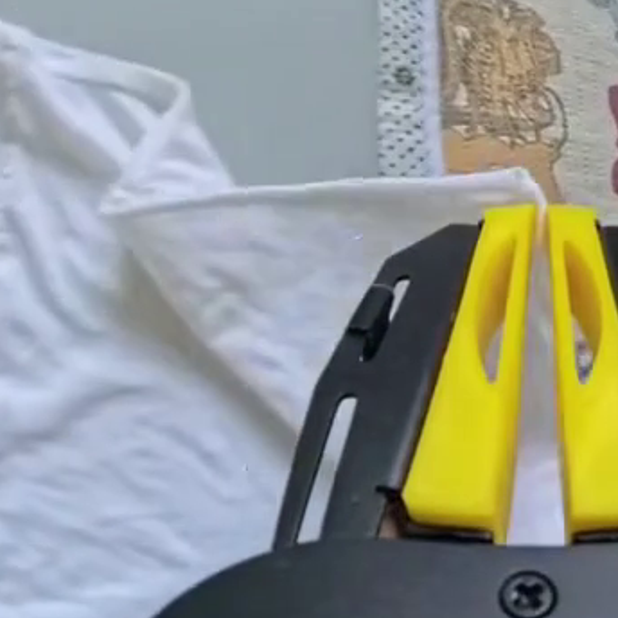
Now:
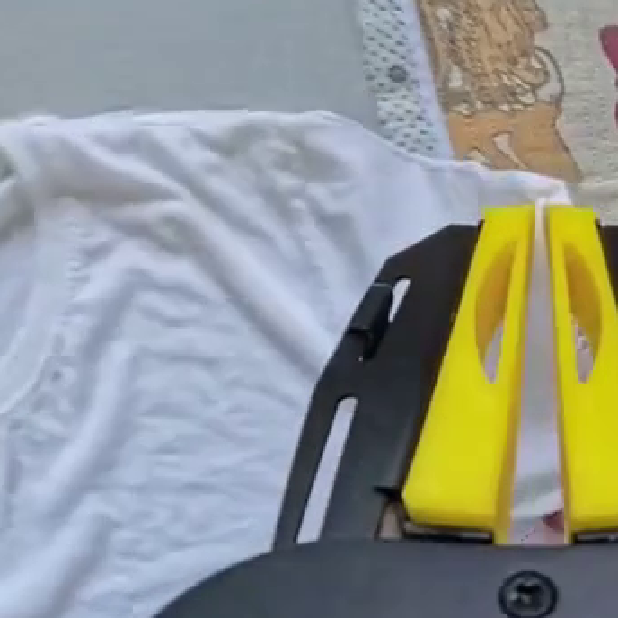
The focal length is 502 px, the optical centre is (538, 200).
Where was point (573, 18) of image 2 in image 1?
[586, 70]
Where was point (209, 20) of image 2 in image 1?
out of view
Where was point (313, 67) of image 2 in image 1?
[325, 44]
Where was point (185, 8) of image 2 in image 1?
out of view
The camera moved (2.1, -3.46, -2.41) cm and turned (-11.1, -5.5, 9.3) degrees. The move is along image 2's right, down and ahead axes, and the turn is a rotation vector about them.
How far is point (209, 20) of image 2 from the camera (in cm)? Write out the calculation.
In image 1: out of view, so can't triangulate
Estimated depth ≈ 22.3 cm
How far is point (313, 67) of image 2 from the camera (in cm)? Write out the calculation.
In image 1: (325, 44)
Lens distortion: too large to triangulate
Estimated depth ≈ 25.1 cm
